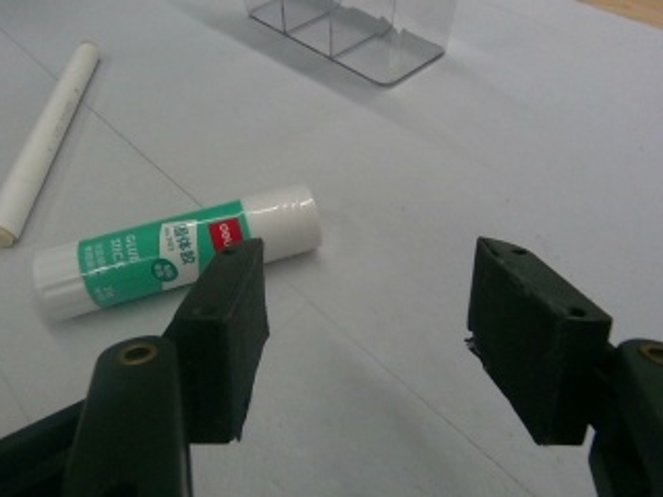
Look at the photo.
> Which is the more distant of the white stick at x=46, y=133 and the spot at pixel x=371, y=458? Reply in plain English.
Checking the white stick at x=46, y=133 against the spot at pixel x=371, y=458, the farther from the camera turns out to be the white stick at x=46, y=133.
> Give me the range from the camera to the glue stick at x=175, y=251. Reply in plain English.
The camera sees the glue stick at x=175, y=251 at a depth of 6.0 in.
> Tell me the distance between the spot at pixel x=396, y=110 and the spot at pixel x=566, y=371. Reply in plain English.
The spot at pixel x=396, y=110 and the spot at pixel x=566, y=371 sit about 7.5 in from each other.
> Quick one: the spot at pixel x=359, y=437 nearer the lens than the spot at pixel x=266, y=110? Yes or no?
Yes
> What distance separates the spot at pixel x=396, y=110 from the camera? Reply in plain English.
The range from the camera to the spot at pixel x=396, y=110 is 9.3 in.
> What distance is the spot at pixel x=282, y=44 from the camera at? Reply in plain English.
From the look of it, the spot at pixel x=282, y=44 is 10.9 in from the camera.
